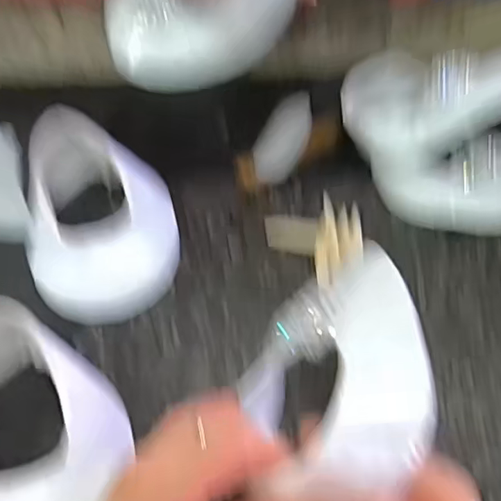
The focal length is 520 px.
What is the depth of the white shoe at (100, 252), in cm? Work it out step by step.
Edges: (79, 110), (79, 323)
Actual size across the view ~ 18.5 cm
Size in the image = 323 - 110 = 213 px
Depth = focal length * actual size / size in the image = 520 * 18.5 / 213 = 45.2 cm
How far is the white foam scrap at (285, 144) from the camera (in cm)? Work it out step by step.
Edges: (308, 93), (260, 183)
Actual size across the view ~ 10.4 cm
Size in the image = sqrt((308 - 260)**2 + (183 - 93)**2) = 102 px
Depth = focal length * actual size / size in the image = 520 * 10.4 / 102 = 53.0 cm
